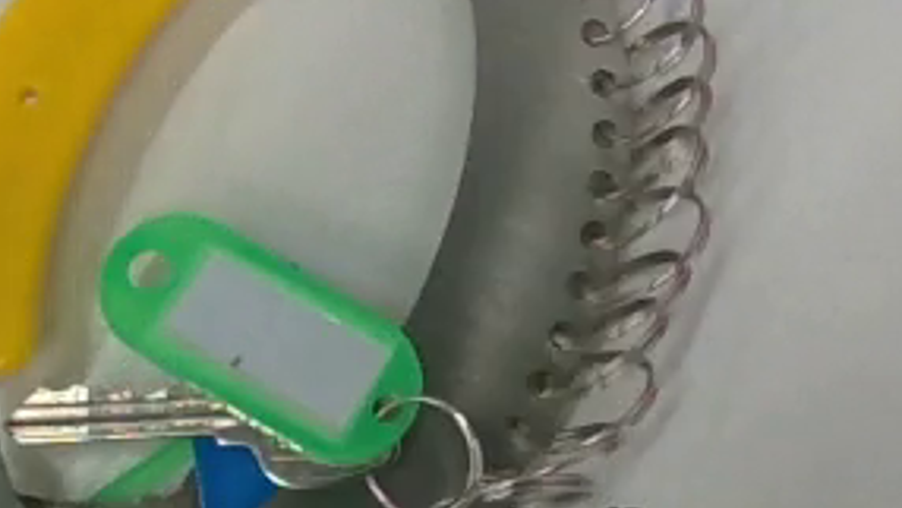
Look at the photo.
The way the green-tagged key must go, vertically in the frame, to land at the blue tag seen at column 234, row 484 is down.
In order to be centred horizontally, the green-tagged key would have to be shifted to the right.
